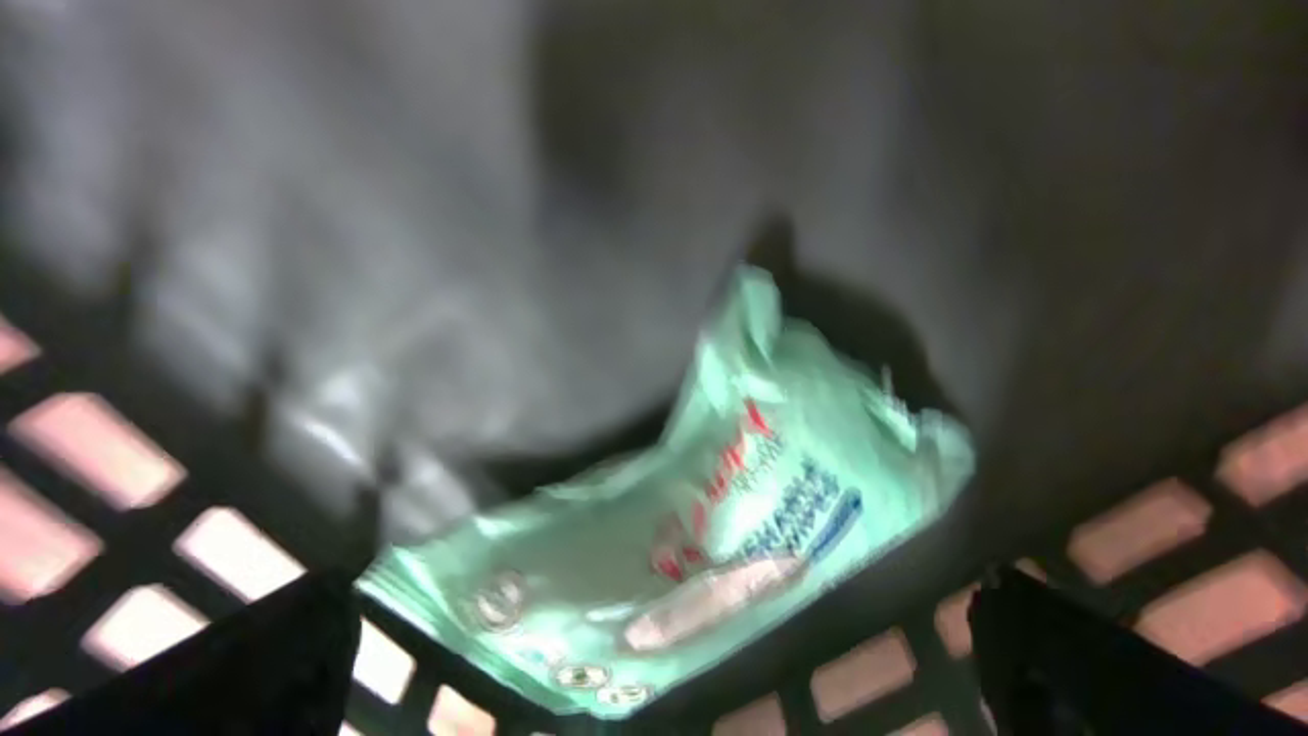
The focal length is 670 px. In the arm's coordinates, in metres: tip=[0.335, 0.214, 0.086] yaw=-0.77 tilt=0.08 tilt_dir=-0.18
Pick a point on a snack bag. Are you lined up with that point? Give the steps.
Snack bag: at (601, 585)
Spot straight below the gripper: (636, 398)
Error right in the image ~ -0.008 m
Error up in the image ~ -0.029 m
Image right, in the arm's axes = (cos(yaw), sin(yaw)) = (cos(-0.77), sin(-0.77)) = (0.718, -0.696)
Image up, in the arm's axes = (-sin(yaw), cos(yaw)) = (0.696, 0.718)
Move = error right * image right + error up * image up = -0.008 * (0.718, -0.696) + (-0.029) * (0.696, 0.718) = (-0.026, -0.015) m
Target = tip + move = (0.335, 0.214) + (-0.026, -0.015) = (0.309, 0.199) m
Length of the move = sqrt((-0.026)**2 + (-0.015)**2) = 0.030 m
Lined up (within 0.02 m)? 0.030 >= 0.02, so no
